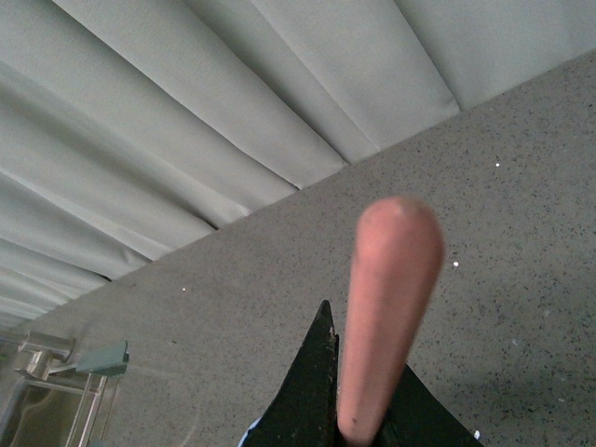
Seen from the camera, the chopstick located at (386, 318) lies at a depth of 0.046 m.
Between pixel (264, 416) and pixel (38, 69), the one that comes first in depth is pixel (264, 416).
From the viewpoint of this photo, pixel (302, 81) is 0.379 m away.
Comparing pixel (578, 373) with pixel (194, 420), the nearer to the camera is pixel (578, 373).
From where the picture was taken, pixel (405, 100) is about 0.371 m away.
